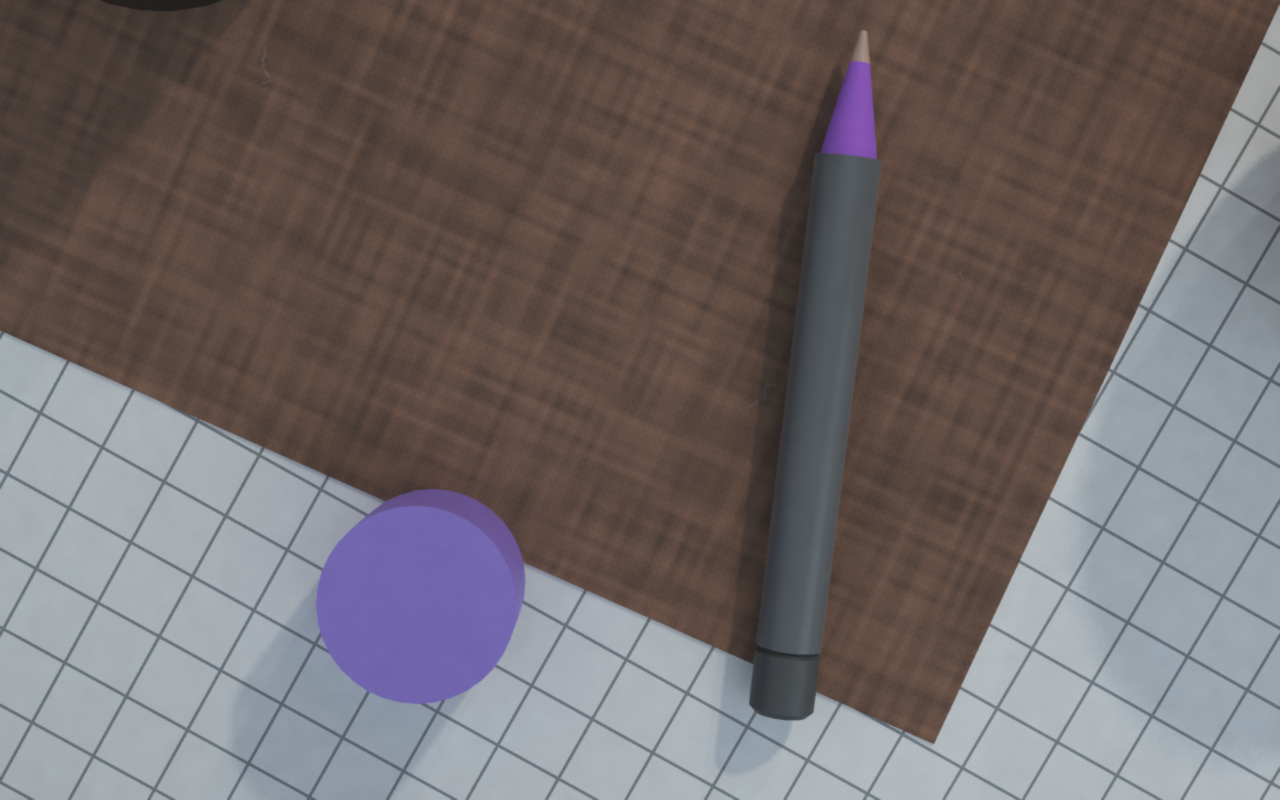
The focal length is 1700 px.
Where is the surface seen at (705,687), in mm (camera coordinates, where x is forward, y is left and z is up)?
(286, -11, -48)

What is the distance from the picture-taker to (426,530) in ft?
0.858

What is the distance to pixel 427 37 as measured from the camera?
27.8cm

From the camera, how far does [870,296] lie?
281 millimetres

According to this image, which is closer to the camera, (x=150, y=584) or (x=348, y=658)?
(x=348, y=658)

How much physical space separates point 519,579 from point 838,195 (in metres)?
0.079

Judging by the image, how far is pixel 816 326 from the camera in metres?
0.271

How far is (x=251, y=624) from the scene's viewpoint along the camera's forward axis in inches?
11.22

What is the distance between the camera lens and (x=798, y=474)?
0.273 metres

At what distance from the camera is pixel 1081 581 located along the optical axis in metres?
0.285

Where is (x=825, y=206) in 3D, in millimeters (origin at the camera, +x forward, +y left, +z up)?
(270, -29, 31)

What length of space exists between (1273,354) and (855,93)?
83 millimetres

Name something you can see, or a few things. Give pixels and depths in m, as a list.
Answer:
- pen (818, 403): 0.271 m

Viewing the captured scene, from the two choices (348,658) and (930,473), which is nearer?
(348,658)

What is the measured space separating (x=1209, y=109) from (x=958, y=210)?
0.145ft

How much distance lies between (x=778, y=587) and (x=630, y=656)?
29mm

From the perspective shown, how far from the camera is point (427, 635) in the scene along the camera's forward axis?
0.861ft
